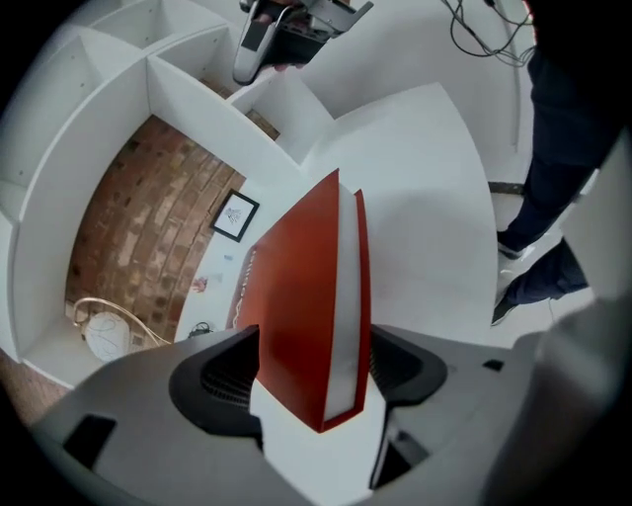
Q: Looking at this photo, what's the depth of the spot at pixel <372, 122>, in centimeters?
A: ~31.3 centimeters
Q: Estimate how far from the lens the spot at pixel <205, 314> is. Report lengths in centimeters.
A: ~41.4 centimeters
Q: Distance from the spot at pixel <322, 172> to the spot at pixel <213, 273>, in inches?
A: ~17.9 inches
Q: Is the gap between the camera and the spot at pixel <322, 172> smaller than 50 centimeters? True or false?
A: True
